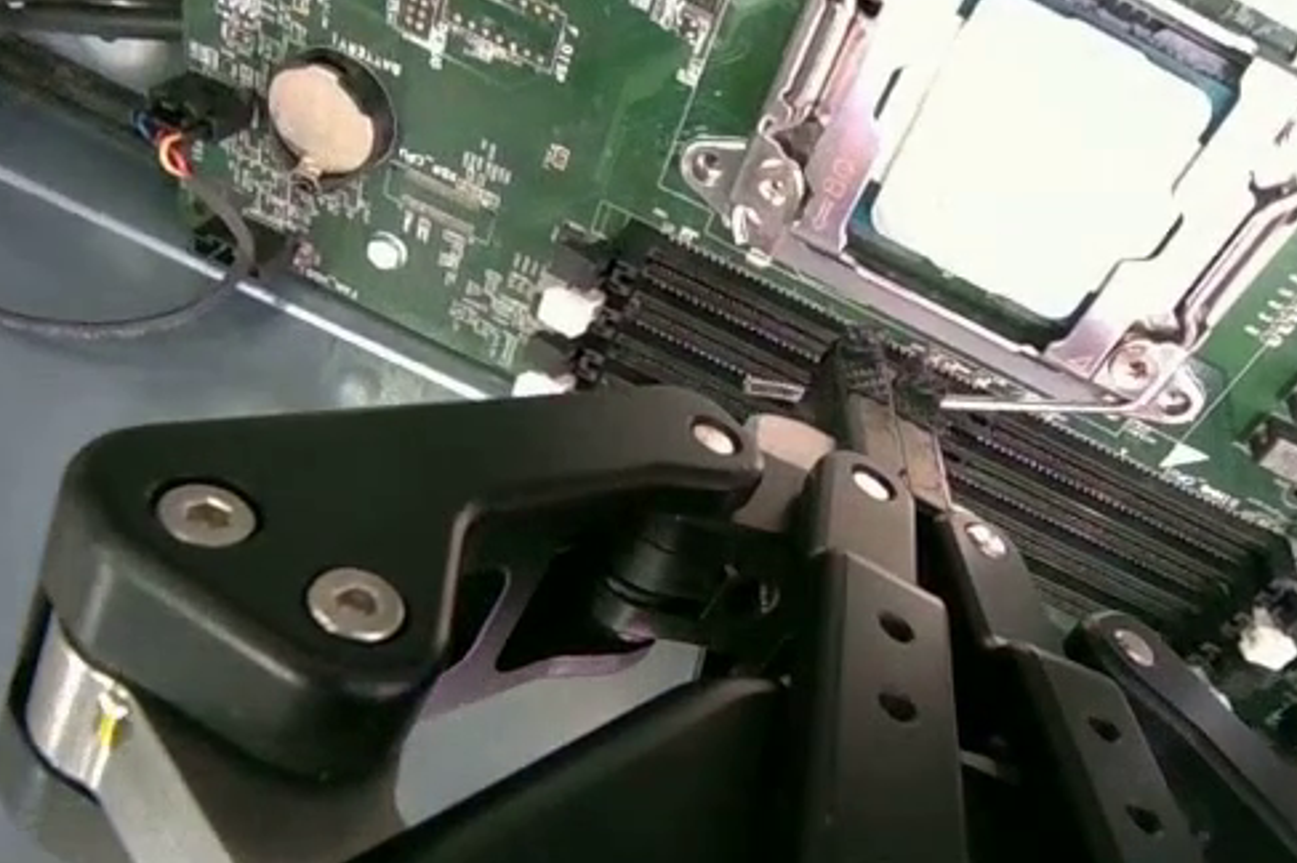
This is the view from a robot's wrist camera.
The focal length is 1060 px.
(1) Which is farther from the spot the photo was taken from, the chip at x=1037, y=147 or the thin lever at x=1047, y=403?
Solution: The thin lever
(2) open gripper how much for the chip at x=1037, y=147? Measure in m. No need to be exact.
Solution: 0.04 metres
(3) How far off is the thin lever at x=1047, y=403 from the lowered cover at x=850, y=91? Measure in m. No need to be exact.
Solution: 0.07 metres
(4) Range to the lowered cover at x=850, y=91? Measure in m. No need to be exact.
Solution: 0.16 metres
